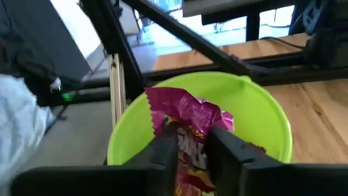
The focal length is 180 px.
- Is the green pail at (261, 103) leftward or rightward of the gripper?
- Right.
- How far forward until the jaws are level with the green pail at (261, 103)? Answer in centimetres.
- 5.6 cm.
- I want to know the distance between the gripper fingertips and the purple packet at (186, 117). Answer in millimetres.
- 17 mm.
